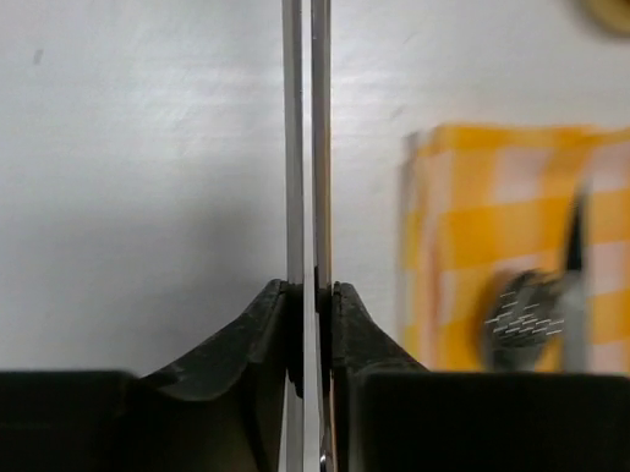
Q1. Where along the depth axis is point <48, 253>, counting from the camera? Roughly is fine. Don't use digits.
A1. Seven inches

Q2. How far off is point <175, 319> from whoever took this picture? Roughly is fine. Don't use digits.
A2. Eight inches

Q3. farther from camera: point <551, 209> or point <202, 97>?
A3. Point <551, 209>

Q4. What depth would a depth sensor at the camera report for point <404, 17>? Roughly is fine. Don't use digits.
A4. Eight inches

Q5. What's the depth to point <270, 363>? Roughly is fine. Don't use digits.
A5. Four inches

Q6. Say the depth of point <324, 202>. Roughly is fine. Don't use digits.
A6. Eight inches

